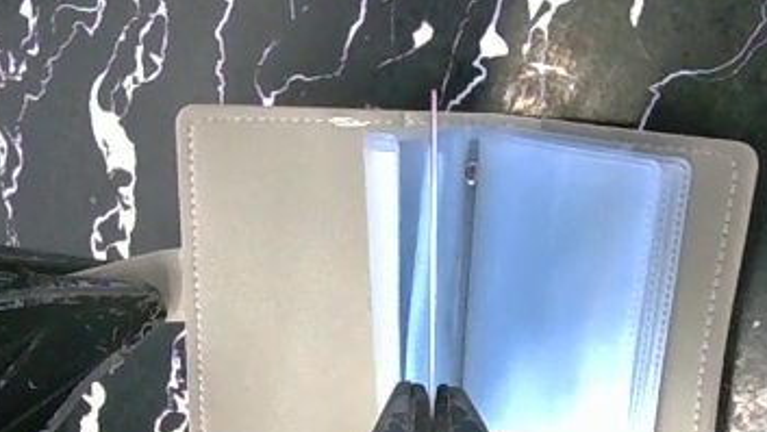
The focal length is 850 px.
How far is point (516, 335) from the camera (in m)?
0.227
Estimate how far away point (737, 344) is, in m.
0.221
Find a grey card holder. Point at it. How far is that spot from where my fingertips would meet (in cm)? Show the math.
Where the fingertips would meet: at (435, 411), depth ≈ 14.9 cm
Grey card holder: at (583, 246), depth ≈ 21.9 cm
Ahead = object depth - fingertip depth = 21.9 - 14.9 = 7.0 cm
Right of the fingertips ≈ 3.7 cm
Down from the fingertips ≈ -3.3 cm
Straight-line distance = sqrt(ahead^2 + right^2 + down^2) = sqrt(7.0^2 + 3.7^2 + (-3.3)^2) = 8.6 cm
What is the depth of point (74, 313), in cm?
20.8
